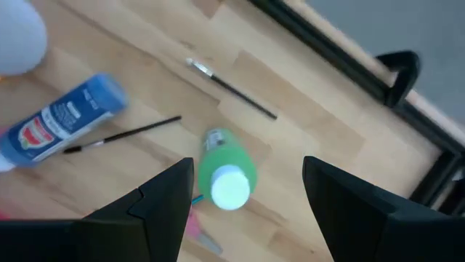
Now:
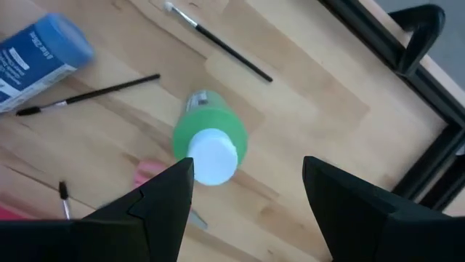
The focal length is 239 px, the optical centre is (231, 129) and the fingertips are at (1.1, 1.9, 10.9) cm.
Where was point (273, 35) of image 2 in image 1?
[276, 80]
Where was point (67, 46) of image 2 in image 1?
[110, 98]
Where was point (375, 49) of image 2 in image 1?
[366, 89]
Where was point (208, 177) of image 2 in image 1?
[223, 205]
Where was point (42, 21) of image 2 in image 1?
[92, 80]
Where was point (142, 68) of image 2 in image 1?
[166, 111]
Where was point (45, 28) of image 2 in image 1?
[95, 86]
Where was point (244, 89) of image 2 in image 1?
[253, 126]
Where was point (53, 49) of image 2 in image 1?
[99, 101]
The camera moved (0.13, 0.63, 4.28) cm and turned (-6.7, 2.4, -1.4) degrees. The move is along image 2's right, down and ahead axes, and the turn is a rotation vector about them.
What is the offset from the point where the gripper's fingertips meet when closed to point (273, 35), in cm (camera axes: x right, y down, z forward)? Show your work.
In image 1: (276, 80)
Lens distortion: small
Without the rotation = (276, 80) rotated by (6.7, -2.4, 1.4) degrees = (268, 52)
Parallax in y = 52 - 35 = 17 px
Pixels from centre = 52 - 129 = -77 px
Depth = (focal length · move down - pixels from centre · move ahead) / parallax = (239 · 0.63 - (-77) · 4.28) / 17 = (150.57 - (-329.56)) / 17 = 480.13 / 17 = 28.2 cm
Right of the camera = (x - centre x) · depth / focal length = (273 - 231) · 28.2 / 239 = 5.0 cm
Down from the camera = (y - centre y) · depth / focal length = (35 - 129) · 28.2 / 239 = -11.1 cm
Offset = (right, down, depth) - fingertips = (5.0, -11.1, 28.2) - (1.1, 1.9, 10.9) = (3.9, -13.0, 17.3) cm
Between the fingers? no
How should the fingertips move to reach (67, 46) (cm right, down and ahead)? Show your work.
In image 1: (110, 98)
Lens distortion: small
Without the rotation = (110, 98) rotated by (6.7, -2.4, 1.4) degrees = (95, 65)
Parallax in x = 95 - 67 = 28 px
Pixels from centre = 95 - 231 = -136 px
Depth = (focal length · move right - pixels from centre · move ahead) / parallax = (239 · 0.13 - (-136) · 4.28) / 28 = (31.07 - (-582.08)) / 28 = 613.15 / 28 = 21.9 cm
Right of the camera ≈ -15.2 cm
Down from the camera ≈ -7.7 cm
Offset = (right, down, depth) - fingertips = (-15.2, -7.7, 21.9) - (1.1, 1.9, 10.9) = (-16.3, -9.6, 11.0) cm
Between the fingers? no
